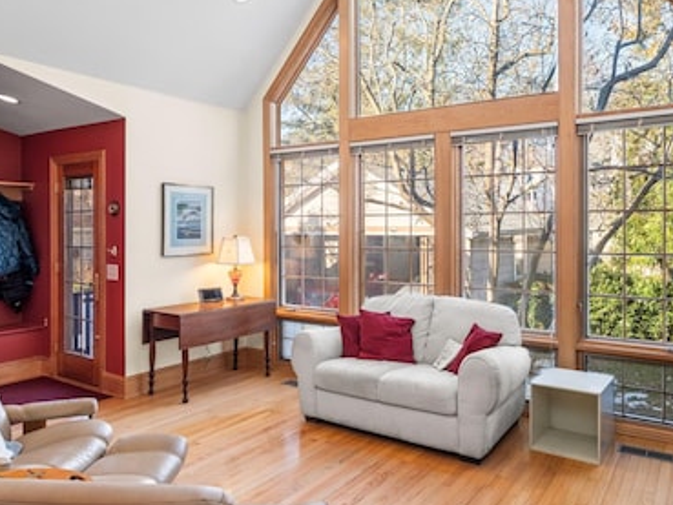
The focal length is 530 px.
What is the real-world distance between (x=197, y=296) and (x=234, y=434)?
5.62ft

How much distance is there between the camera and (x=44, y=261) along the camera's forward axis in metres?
5.46

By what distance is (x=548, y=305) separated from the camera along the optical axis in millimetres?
3720

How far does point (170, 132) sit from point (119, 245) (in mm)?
1078

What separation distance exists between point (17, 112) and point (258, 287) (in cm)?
256

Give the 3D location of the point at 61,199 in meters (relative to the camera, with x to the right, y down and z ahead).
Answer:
(-2.53, -0.51, 5.27)

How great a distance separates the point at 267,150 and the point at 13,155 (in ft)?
8.05

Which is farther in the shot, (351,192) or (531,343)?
(351,192)

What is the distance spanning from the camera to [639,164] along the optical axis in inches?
130

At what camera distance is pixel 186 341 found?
173 inches

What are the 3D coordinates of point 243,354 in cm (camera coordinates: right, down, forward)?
(-89, 100, 544)

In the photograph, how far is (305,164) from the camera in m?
5.12

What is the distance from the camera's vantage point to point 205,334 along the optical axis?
178 inches

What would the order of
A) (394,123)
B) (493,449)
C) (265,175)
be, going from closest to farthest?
(493,449) → (394,123) → (265,175)

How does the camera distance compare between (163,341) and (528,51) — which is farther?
(163,341)

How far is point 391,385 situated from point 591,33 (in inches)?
110

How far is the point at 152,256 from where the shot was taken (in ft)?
15.5

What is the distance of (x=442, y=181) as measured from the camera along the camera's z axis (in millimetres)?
4122

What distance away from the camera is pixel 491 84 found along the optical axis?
12.9ft

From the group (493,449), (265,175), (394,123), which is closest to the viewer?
(493,449)

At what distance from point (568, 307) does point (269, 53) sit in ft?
11.5

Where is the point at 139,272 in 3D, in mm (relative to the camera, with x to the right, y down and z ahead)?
(-1613, 157, 4654)

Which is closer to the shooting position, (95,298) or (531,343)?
(531,343)
